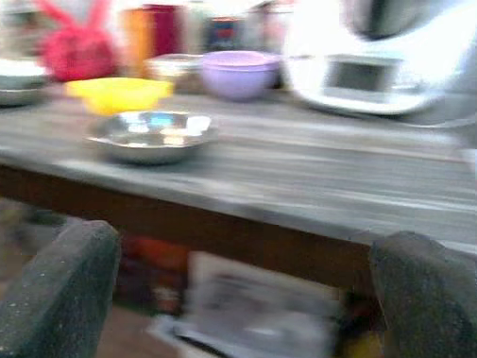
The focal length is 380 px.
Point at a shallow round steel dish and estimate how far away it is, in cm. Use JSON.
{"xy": [134, 137], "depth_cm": 51.3}
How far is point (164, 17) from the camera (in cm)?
93.7
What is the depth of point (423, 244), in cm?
8.8
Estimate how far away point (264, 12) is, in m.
0.865
